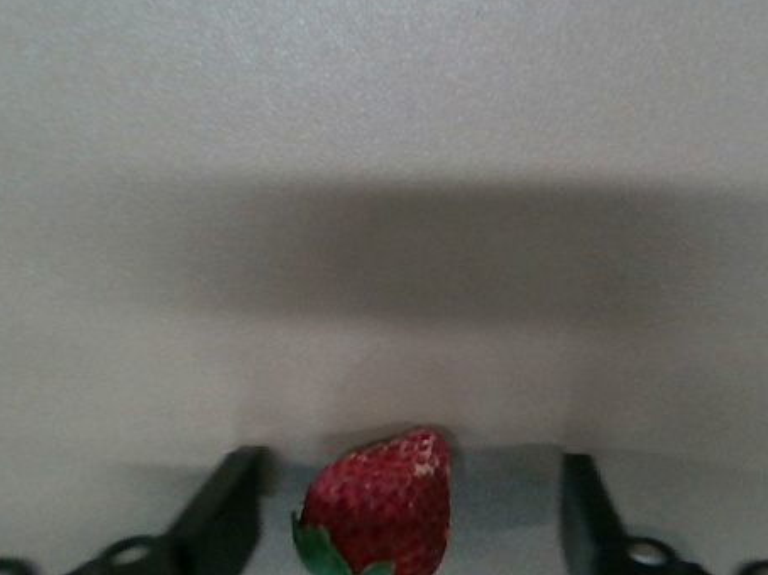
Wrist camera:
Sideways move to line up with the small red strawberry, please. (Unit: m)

0.005 m to the left

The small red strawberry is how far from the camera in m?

0.127 m

